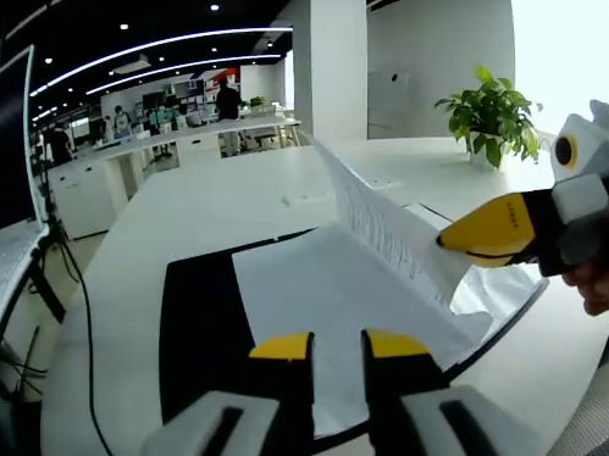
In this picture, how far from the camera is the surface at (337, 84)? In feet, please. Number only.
8.6
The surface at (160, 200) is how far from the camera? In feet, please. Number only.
2.1
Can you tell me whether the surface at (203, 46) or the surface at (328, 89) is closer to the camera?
surface at (328, 89)
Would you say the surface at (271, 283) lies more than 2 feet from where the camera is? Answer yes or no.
no
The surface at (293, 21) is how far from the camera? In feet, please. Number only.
8.3
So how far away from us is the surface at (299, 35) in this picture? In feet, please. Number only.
8.1
